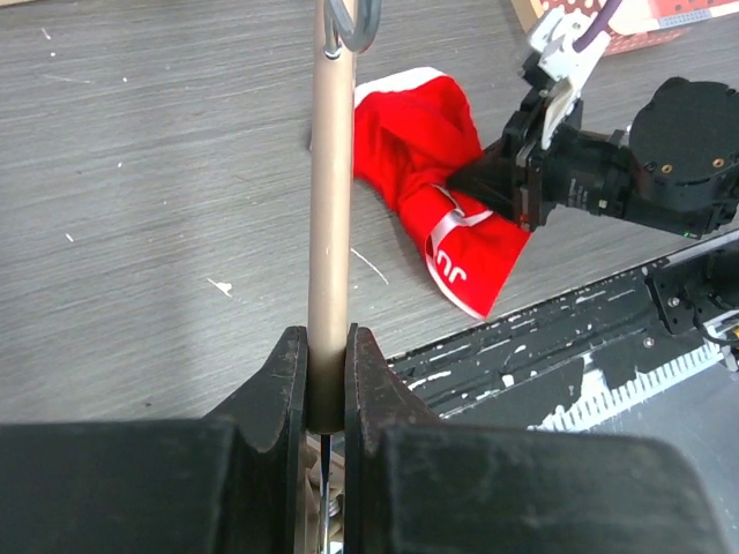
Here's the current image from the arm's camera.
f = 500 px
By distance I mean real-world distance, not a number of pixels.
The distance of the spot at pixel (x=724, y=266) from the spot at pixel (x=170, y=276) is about 57 centimeters.
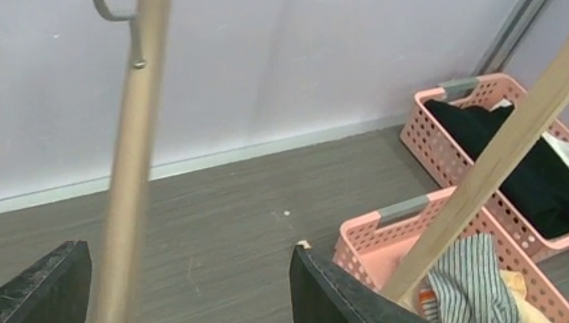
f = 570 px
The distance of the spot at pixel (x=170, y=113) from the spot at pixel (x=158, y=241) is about 17 centimeters.
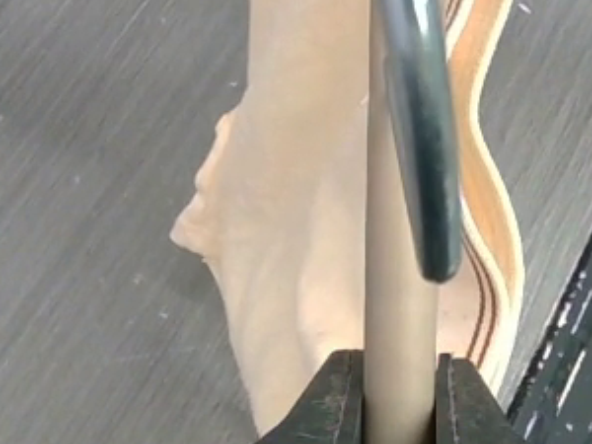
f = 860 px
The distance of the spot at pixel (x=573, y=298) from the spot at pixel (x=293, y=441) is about 38 centimeters.
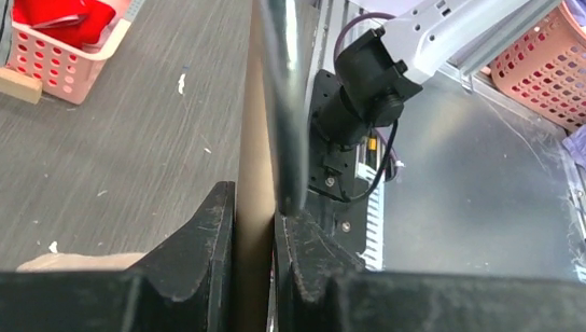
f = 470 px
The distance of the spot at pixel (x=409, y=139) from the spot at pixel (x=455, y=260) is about 18 centimeters.
